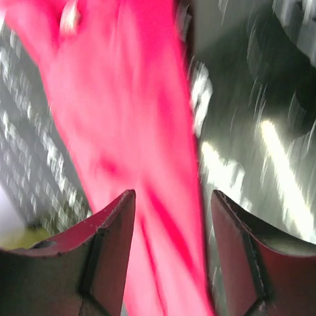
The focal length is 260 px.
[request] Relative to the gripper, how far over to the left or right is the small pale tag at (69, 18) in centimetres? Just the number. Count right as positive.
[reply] -10.2
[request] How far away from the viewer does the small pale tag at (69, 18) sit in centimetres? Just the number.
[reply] 25.2
